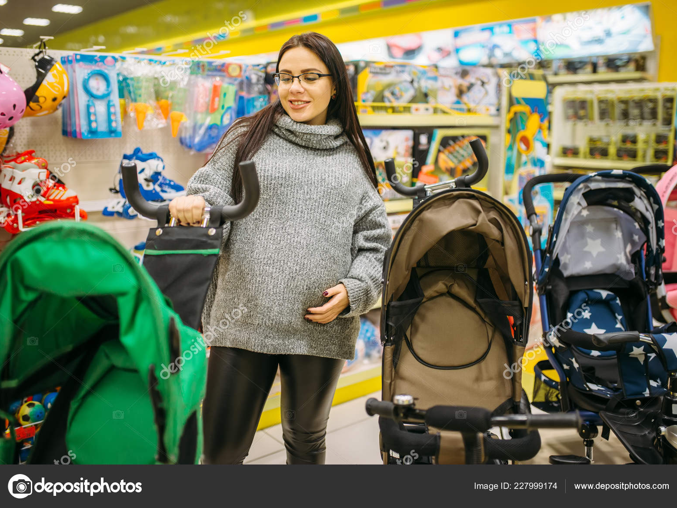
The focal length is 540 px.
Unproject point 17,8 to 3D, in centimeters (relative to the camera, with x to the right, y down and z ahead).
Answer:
(-169, -129, 283)

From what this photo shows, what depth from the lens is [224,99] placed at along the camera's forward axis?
2.54 m

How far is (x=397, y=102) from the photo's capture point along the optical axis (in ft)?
9.59

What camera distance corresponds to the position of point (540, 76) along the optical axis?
333 centimetres

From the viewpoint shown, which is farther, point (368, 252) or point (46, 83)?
point (46, 83)

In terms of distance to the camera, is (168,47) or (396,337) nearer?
(396,337)

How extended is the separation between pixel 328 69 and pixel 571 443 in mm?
2133

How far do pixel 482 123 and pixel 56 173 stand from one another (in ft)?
7.57

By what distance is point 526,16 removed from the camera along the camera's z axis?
414 centimetres

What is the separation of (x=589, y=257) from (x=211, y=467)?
1679 mm

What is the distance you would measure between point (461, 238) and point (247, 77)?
144 centimetres

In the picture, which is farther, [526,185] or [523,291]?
[526,185]

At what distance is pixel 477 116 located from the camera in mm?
3217

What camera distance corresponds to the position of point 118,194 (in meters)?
2.38

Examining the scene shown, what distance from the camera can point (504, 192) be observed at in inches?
130

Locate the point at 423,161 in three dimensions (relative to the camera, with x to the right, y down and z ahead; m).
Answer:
(0.49, -0.53, 3.08)

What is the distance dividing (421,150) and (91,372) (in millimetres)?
2300

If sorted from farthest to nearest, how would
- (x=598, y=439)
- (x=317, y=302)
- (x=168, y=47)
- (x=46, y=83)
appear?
1. (x=168, y=47)
2. (x=598, y=439)
3. (x=46, y=83)
4. (x=317, y=302)

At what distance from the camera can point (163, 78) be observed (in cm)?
239

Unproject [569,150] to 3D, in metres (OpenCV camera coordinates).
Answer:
(1.44, -0.64, 3.35)

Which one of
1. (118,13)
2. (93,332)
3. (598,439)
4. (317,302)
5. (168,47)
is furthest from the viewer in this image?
(168,47)

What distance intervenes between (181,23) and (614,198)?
4918 millimetres

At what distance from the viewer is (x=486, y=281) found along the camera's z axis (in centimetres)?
174
